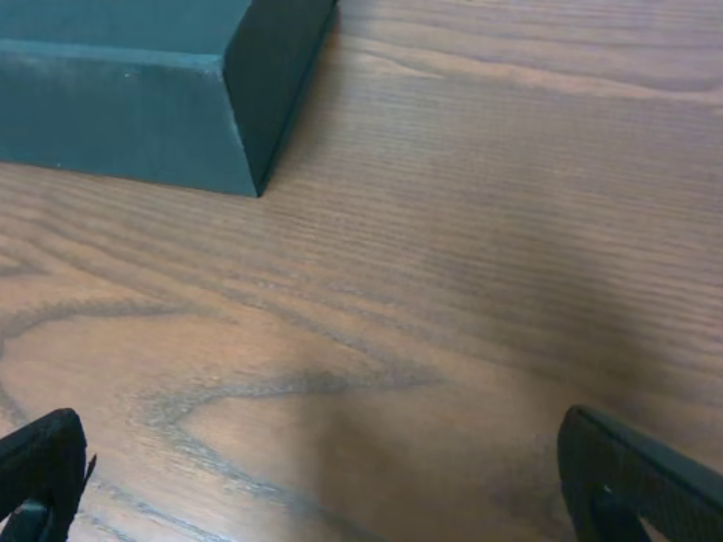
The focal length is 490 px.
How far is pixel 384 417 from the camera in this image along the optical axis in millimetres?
190

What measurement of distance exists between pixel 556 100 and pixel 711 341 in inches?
5.72

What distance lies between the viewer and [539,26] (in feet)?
1.03

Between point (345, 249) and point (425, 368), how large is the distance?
0.07 metres

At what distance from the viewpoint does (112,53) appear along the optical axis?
0.18 m

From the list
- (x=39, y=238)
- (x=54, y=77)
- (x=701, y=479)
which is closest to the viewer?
(x=701, y=479)

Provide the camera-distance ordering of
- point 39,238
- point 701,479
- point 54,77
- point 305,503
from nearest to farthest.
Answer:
point 701,479
point 305,503
point 54,77
point 39,238

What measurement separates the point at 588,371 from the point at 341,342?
97mm

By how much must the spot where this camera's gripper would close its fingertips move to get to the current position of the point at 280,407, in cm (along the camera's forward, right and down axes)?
(9.7, -2.3, 2.0)

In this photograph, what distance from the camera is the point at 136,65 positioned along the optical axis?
0.18 meters

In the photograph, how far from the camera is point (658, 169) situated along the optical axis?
9.89 inches

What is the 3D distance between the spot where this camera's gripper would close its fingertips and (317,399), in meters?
0.10

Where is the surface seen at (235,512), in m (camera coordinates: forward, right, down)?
(0.172, -0.046, 0.087)

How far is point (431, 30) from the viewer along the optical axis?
31.5cm

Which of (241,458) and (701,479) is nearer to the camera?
(701,479)

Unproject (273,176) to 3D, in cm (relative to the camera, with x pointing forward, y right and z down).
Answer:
(25.4, -4.7, -5.0)

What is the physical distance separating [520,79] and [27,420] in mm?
303

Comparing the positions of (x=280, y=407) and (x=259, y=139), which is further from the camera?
(x=259, y=139)

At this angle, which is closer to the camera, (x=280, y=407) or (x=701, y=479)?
(x=701, y=479)

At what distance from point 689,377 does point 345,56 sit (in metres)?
0.24

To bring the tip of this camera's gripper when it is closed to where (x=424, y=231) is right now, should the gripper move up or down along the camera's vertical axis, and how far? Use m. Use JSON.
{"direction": "up", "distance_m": 0.053}

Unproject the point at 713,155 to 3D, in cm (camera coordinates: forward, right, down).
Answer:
(25.5, 17.1, -5.6)

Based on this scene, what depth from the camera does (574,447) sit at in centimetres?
9.3

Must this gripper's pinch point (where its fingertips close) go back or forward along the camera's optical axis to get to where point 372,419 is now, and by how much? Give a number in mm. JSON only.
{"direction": "forward", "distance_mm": 95}

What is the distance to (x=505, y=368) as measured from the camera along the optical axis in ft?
0.66

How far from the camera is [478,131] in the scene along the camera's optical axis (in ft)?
0.88
